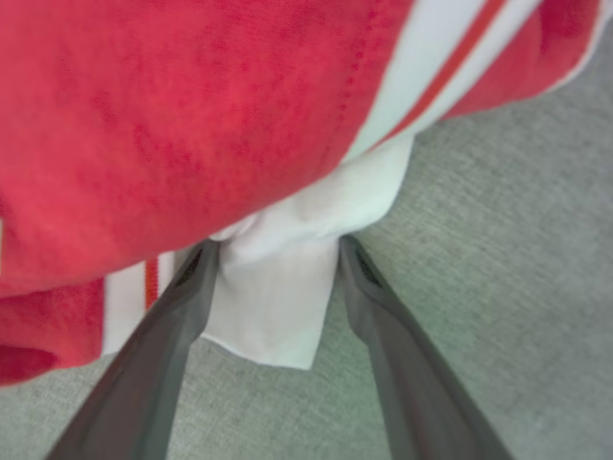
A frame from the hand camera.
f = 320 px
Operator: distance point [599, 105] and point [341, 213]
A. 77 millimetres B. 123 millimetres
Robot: A
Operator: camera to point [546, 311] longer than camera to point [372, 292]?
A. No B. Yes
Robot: B
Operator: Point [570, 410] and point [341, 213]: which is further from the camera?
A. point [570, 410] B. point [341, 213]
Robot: A
